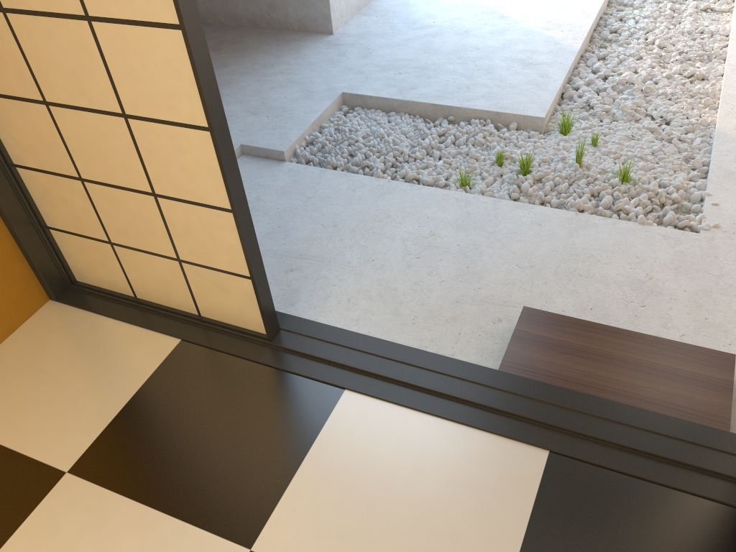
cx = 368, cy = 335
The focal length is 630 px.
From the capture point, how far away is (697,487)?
1.72 metres

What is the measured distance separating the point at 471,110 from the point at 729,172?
133 cm

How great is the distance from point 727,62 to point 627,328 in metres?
2.42

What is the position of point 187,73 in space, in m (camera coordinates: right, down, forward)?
(-0.45, -0.65, 1.58)

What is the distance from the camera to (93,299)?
2.49 m

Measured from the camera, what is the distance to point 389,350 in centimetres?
217

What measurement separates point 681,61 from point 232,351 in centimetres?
342

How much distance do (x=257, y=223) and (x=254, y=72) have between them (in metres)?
1.58

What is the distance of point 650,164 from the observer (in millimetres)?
3105

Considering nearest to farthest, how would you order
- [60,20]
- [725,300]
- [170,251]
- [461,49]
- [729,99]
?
[60,20] → [170,251] → [725,300] → [729,99] → [461,49]

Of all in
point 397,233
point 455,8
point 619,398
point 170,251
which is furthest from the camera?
point 455,8

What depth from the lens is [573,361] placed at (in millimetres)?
2119

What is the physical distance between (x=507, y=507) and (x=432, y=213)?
5.22 feet

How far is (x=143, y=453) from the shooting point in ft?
6.42

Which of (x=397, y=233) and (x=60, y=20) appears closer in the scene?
(x=60, y=20)

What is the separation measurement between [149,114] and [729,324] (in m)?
2.08

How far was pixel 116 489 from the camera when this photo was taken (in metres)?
1.88

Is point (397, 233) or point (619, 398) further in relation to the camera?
point (397, 233)

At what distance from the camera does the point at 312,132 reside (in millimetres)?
3547

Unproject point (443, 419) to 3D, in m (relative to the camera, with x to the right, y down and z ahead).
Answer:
(0.23, 0.26, 1.96)

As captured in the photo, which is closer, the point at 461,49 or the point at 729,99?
the point at 729,99

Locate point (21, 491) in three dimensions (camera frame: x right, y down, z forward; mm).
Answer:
(-1036, 465, 1900)

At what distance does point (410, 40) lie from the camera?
13.8ft
